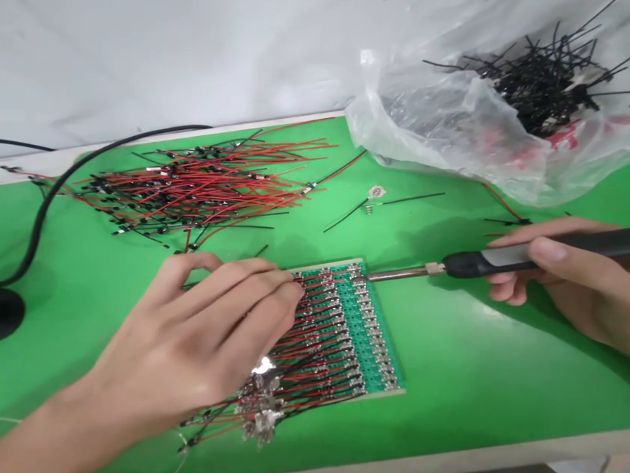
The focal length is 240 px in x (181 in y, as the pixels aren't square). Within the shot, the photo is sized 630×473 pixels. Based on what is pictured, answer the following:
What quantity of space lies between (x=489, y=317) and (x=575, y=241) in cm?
9.5

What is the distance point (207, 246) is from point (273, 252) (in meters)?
0.06

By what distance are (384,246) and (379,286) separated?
0.04 metres

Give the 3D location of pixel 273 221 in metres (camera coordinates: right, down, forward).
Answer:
(-0.037, -0.017, 0.208)

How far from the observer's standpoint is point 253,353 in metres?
0.11

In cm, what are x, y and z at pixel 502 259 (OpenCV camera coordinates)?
(11.1, 1.8, 14.5)

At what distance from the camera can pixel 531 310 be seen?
0.19 m

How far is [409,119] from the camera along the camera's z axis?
0.17 metres

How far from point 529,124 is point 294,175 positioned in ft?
0.67

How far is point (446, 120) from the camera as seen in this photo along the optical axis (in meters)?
0.17

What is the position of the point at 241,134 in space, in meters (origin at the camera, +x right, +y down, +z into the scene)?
(-0.069, -0.126, 0.221)

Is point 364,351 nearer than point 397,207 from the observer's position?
Yes

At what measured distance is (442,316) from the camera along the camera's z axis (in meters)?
0.19

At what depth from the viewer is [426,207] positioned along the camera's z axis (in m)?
0.21

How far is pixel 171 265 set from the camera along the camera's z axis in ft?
0.40

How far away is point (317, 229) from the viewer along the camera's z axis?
8.11 inches

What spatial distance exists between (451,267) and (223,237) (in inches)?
6.96

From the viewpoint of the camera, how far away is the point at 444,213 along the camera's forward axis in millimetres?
208

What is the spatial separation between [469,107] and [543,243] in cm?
12.4
